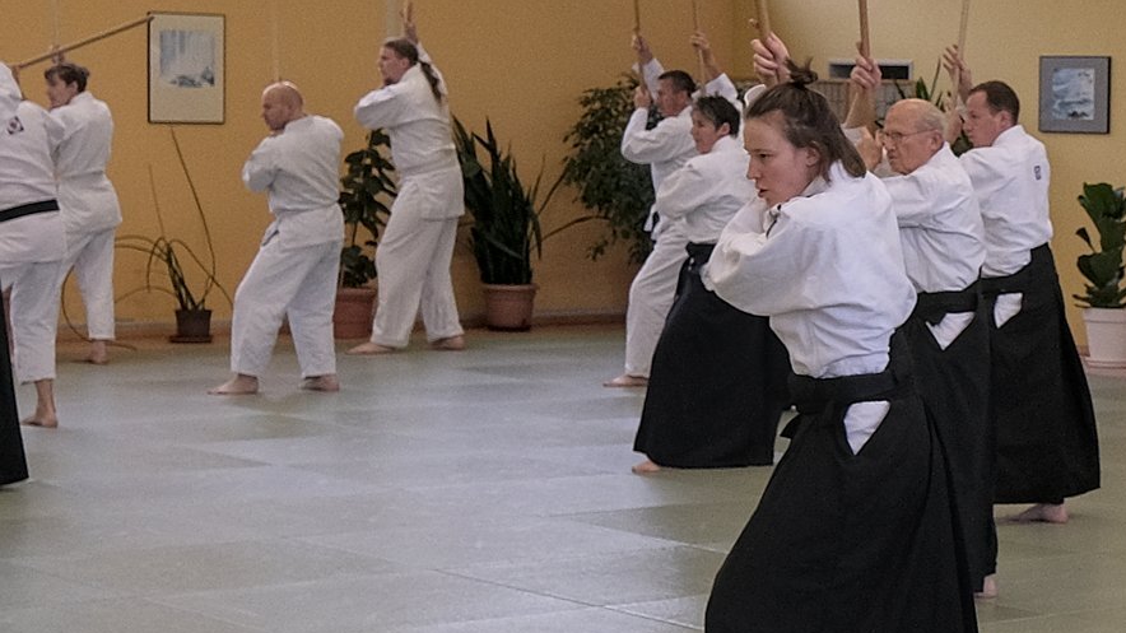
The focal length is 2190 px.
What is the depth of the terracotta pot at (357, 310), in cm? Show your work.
Edge pixels: (354, 287), (354, 341)
Physical span ≈ 33.1 cm
Apparent span = 341 - 287 = 54 px
Depth = focal length × physical span / apparent span = 2190 × 33.1 / 54 = 1342.4 cm
